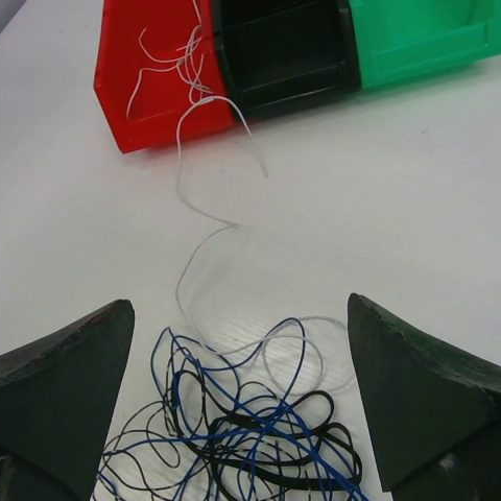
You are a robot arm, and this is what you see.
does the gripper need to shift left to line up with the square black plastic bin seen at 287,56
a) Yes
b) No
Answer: b)
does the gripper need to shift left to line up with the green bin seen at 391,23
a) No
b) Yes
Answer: a)
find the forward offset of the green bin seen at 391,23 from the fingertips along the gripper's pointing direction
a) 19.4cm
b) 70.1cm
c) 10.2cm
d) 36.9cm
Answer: d)
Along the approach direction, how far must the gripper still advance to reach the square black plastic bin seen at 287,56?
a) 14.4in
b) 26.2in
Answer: a)
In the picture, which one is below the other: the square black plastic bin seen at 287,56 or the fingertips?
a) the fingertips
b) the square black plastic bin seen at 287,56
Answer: a)
